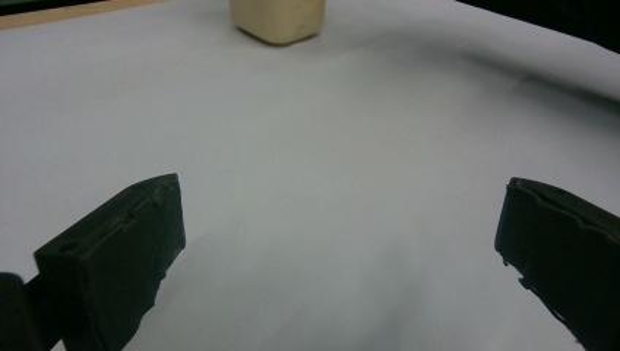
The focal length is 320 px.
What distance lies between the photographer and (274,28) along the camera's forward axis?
0.314 metres

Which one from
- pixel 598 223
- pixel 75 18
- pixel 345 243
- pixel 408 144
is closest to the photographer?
pixel 598 223

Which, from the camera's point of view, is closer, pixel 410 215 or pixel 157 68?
pixel 410 215

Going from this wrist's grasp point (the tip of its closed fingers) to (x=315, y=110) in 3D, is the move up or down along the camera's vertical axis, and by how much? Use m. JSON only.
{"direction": "up", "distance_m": 0.060}

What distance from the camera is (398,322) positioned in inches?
5.65

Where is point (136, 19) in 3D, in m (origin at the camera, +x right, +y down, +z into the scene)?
(-0.190, -0.171, 0.344)

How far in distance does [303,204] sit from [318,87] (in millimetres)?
135

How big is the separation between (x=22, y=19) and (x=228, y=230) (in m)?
0.384

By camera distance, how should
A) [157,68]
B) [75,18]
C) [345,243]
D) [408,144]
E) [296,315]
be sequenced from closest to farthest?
1. [296,315]
2. [345,243]
3. [408,144]
4. [157,68]
5. [75,18]

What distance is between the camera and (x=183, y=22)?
351 millimetres

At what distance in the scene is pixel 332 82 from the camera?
0.289 m

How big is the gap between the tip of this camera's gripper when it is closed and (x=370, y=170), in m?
0.104

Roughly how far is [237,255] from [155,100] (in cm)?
15.4

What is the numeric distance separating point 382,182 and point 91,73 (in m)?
0.250

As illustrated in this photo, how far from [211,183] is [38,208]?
88mm

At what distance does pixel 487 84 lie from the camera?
12.67 inches

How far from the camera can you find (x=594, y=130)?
0.914 ft

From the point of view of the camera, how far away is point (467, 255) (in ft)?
0.568

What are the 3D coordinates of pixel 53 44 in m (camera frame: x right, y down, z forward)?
(-0.235, -0.120, 0.288)

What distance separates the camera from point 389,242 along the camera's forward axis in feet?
0.570

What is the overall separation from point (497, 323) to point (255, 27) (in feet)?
1.043

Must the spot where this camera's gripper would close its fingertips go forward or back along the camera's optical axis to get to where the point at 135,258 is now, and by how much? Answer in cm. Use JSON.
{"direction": "back", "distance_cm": 4.7}

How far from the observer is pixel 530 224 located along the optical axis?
7.4 cm

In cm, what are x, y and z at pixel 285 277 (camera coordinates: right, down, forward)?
(-1.2, 4.9, 15.3)

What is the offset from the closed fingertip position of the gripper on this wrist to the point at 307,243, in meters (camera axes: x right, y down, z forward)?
(-0.011, 0.028, 0.054)

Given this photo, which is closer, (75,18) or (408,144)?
(408,144)

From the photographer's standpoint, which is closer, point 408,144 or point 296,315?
point 296,315
